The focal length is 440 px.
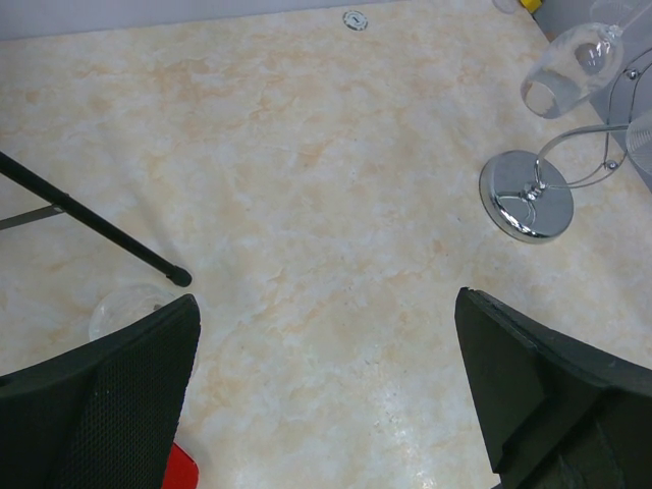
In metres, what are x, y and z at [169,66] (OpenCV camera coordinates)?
(-0.208, -0.236, 0.585)

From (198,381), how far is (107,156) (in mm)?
282

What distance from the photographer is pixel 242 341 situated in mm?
476

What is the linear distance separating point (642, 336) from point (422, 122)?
43.5 cm

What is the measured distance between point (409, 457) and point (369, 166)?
1.188 feet

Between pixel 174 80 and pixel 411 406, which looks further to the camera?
pixel 174 80

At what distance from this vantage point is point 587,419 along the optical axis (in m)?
0.074

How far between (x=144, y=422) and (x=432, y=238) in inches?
20.29

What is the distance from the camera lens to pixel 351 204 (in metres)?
0.572

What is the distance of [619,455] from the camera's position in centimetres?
6.6

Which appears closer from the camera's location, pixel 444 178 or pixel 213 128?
pixel 213 128

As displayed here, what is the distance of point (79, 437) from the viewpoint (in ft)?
0.251

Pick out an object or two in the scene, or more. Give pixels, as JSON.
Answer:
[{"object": "clear glass", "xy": [123, 311]}]

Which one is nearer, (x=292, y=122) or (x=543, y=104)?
(x=543, y=104)

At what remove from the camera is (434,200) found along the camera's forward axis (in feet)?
1.986

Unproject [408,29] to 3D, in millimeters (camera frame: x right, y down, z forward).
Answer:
(136, -358, 725)

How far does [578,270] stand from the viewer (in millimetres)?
620

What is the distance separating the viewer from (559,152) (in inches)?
27.61
